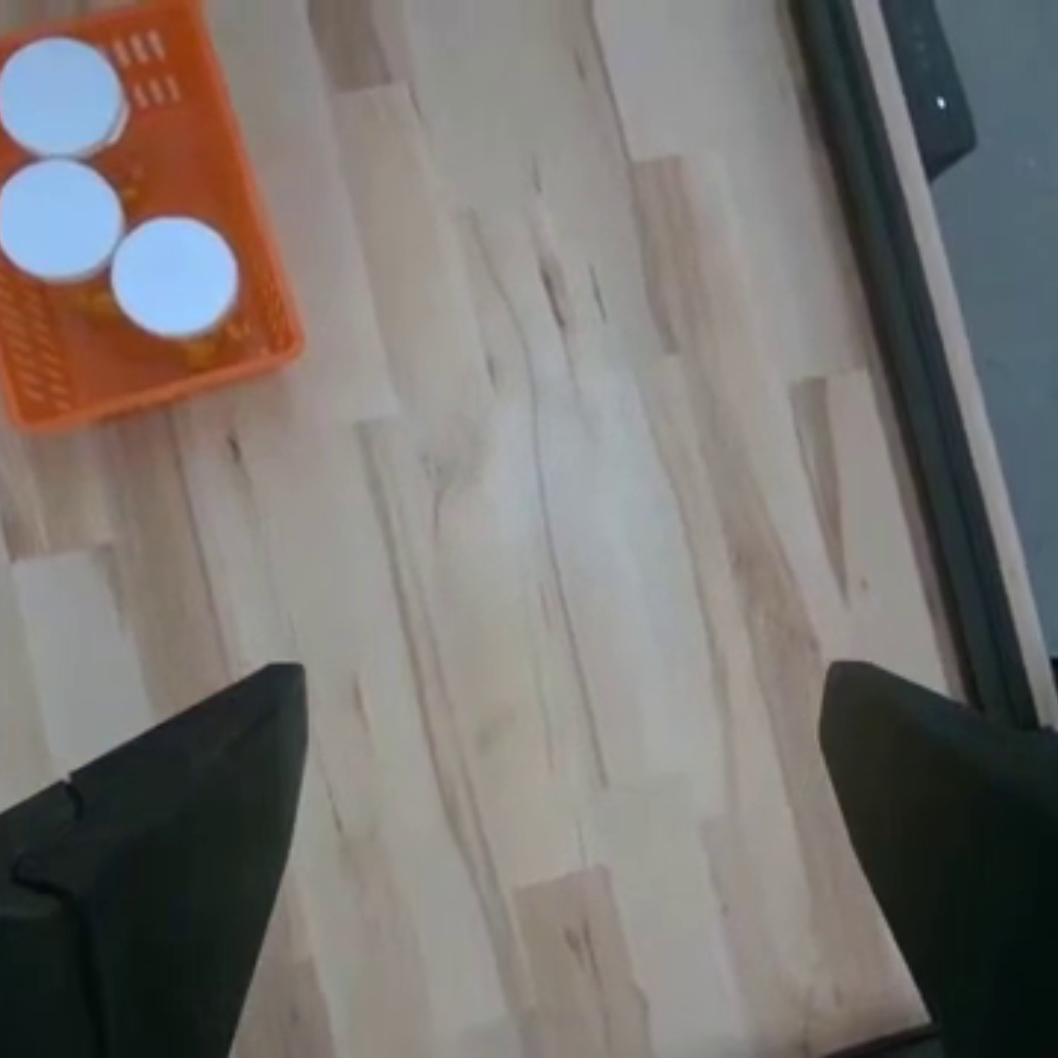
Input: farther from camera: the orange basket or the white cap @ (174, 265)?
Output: orange basket
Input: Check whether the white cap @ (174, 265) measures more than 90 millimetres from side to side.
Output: no
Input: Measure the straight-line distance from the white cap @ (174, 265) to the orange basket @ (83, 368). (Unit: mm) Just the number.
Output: 85
